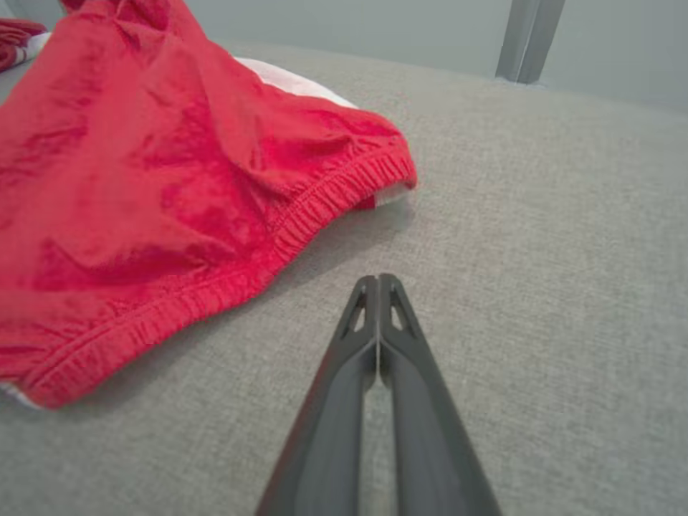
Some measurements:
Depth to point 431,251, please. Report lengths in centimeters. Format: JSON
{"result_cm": 17.2}
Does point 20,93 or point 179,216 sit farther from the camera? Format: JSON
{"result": "point 20,93"}
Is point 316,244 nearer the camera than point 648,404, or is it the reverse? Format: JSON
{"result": "point 648,404"}
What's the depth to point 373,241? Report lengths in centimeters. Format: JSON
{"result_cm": 17.8}
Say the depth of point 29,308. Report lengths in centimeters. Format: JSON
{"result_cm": 13.8}
